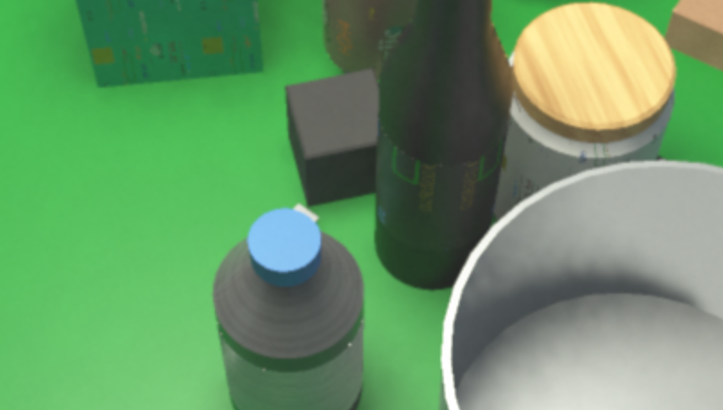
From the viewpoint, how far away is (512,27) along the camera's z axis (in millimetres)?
803

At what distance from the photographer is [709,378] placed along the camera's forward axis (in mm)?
678

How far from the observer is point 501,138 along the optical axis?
619mm

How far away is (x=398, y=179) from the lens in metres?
0.635

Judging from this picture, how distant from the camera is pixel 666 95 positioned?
63.4 cm

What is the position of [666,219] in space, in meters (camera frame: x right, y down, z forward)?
(0.143, 0.007, 0.646)

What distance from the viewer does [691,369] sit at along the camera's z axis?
0.681 meters

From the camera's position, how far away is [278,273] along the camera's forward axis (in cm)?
55.4

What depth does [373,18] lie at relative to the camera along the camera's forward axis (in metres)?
0.730

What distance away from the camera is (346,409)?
651 mm
